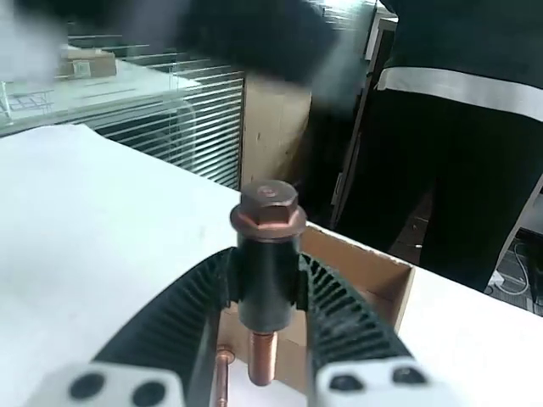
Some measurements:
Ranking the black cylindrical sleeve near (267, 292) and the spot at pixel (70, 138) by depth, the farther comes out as the spot at pixel (70, 138).
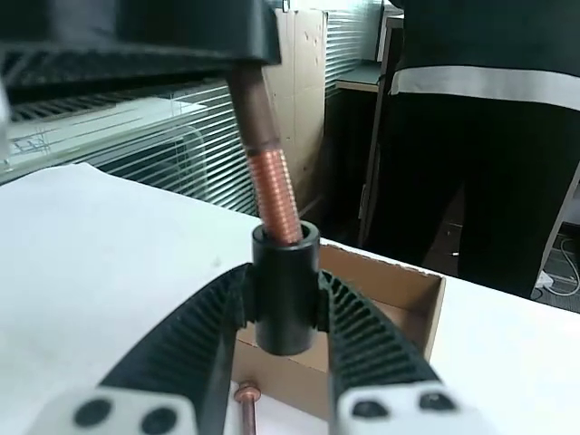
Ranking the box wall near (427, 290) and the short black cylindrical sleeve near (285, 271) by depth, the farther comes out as the box wall.
